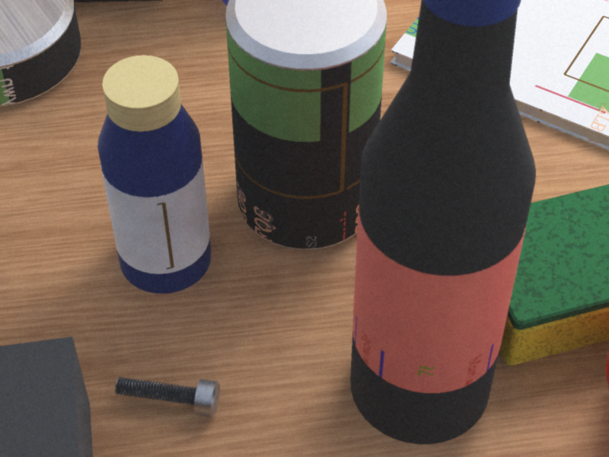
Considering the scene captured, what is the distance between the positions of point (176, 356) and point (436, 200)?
0.601 ft

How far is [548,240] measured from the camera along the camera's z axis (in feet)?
1.763

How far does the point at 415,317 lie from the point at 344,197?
118 mm

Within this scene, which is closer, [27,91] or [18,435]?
[18,435]

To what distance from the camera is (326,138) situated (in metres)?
0.516

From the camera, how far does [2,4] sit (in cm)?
63.6

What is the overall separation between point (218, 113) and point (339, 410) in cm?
18.7

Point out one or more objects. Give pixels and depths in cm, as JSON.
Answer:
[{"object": "bottle", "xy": [154, 177], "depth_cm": 50.1}, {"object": "bolt", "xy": [174, 393], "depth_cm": 51.6}]

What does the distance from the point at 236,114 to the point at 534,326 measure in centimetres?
15.5

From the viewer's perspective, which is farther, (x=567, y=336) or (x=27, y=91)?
(x=27, y=91)

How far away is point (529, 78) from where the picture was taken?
637 millimetres

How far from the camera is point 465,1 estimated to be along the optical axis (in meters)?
0.350

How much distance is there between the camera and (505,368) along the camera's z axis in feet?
1.757

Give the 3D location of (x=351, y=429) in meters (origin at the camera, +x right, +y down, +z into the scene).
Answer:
(0.020, 0.084, 0.516)

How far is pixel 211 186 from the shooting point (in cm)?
60.2

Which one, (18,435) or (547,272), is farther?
(547,272)

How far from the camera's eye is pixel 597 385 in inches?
20.85

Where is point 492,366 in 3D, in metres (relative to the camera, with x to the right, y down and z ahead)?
(0.075, 0.055, 0.493)
